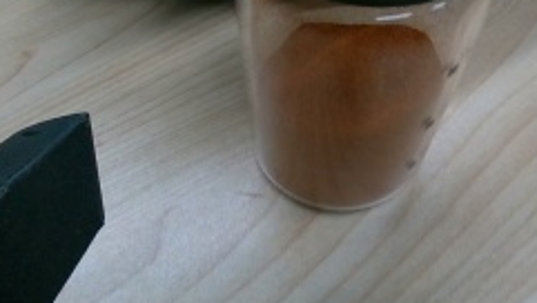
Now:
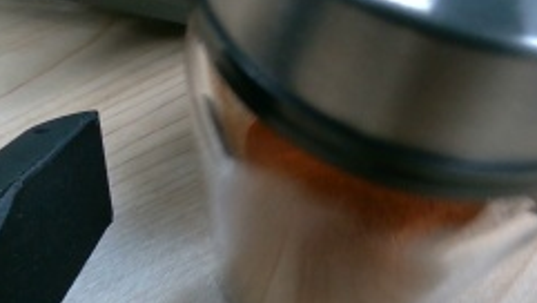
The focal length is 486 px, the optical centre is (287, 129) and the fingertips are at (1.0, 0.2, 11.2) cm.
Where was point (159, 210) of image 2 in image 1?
[211, 123]
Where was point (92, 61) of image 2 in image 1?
[155, 23]
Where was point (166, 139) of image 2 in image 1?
[214, 74]
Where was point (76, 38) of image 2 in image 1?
[141, 7]
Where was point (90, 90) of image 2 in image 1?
[155, 42]
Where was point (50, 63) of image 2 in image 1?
[123, 25]
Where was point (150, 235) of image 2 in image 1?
[205, 139]
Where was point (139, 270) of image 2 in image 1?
[198, 163]
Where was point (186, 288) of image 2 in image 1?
[233, 174]
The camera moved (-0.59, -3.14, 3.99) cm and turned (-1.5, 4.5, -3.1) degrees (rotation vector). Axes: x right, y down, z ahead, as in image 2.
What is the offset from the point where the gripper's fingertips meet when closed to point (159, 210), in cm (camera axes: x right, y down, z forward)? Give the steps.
Match in image 1: (211, 123)
Lens distortion: small
Without the rotation = (211, 123) rotated by (1.5, -4.5, 3.1) degrees = (172, 105)
Shift in y = 105 − 210 = -105 px
Pixels from centre = 105 − 129 = -24 px
Depth = (focal length × move down − pixels from centre × move ahead) ÷ shift = (486 × (-3.14) − (-24) × 3.99) ÷ (-105) = (-1526.04 − (-95.76)) ÷ (-105) = -1430.28 ÷ (-105) = 13.6 cm
Right of the camera = (x − centre x) × depth ÷ focal length = (159 − 287) × 13.6 ÷ 486 = -3.6 cm
Down from the camera = (y − centre y) × depth ÷ focal length = (210 − 129) × 13.6 ÷ 486 = 2.3 cm
Offset = (right, down, depth) − fingertips = (-3.6, 2.3, 13.6) − (1.0, 0.2, 11.2) = (-4.6, 2.1, 2.4) cm
Between the fingers? no
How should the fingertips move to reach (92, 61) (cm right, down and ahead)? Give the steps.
Match in image 1: (155, 23)
Lens distortion: small
Without the rotation = (155, 23) rotated by (1.5, -4.5, 3.1) degrees = (119, -1)
Shift in y = -1 − 61 = -62 px
Pixels from centre = -1 − 129 = -130 px
Depth = (focal length × move down − pixels from centre × move ahead) ÷ shift = (486 × (-3.14) − (-130) × 3.99) ÷ (-62) = (-1526.04 − (-518.7)) ÷ (-62) = -1007.34 ÷ (-62) = 16.2 cm
Right of the camera = (x − centre x) × depth ÷ focal length = (92 − 287) × 16.2 ÷ 486 = -6.5 cm
Down from the camera = (y − centre y) × depth ÷ focal length = (61 − 129) × 16.2 ÷ 486 = -2.3 cm
Offset = (right, down, depth) − fingertips = (-6.5, -2.3, 16.2) − (1.0, 0.2, 11.2) = (-7.5, -2.5, 5.0) cm
Between the fingers? no
